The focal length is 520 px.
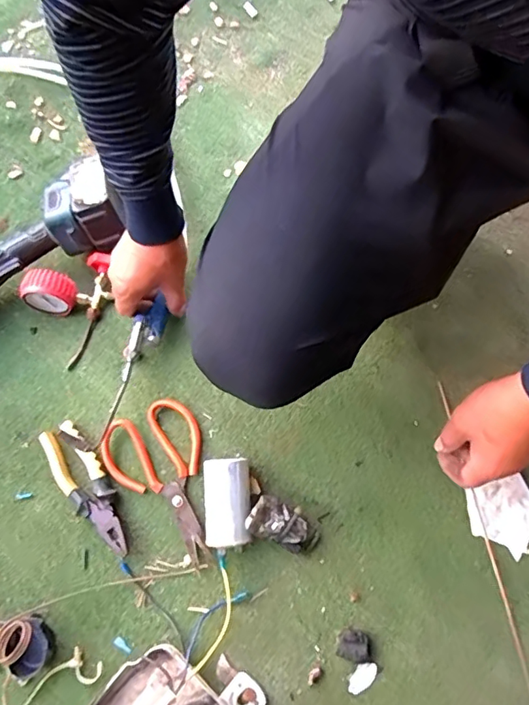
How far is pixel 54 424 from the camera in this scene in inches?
25.51

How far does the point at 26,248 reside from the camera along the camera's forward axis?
0.675m

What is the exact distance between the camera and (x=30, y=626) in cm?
54.2

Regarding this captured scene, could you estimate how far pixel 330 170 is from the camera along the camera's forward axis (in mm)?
394

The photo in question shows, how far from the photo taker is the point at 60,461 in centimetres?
62.0

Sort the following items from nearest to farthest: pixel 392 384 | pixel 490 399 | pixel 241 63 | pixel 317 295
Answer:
pixel 317 295 < pixel 490 399 < pixel 392 384 < pixel 241 63

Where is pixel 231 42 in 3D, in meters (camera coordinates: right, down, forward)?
(-0.054, -0.511, 0.853)

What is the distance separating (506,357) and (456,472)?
0.213 m

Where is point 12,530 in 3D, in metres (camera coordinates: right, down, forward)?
(-0.297, 0.210, 0.610)

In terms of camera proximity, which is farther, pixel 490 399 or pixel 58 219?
pixel 58 219

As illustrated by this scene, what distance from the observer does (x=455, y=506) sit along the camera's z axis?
2.027 feet

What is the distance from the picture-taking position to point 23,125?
79.3 centimetres

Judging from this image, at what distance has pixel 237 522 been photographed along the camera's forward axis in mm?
562

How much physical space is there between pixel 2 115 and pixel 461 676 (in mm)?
967

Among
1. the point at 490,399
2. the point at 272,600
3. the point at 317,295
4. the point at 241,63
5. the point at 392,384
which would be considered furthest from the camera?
the point at 241,63

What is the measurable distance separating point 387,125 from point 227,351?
211 millimetres

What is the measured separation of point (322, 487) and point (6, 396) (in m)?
0.414

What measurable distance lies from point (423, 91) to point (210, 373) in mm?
270

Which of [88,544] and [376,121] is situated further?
[88,544]

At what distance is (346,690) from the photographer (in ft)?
1.833

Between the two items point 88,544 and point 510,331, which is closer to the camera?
point 88,544

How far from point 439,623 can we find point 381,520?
120mm

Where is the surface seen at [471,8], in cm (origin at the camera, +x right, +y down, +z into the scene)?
(11.9, -19.8, 29.8)
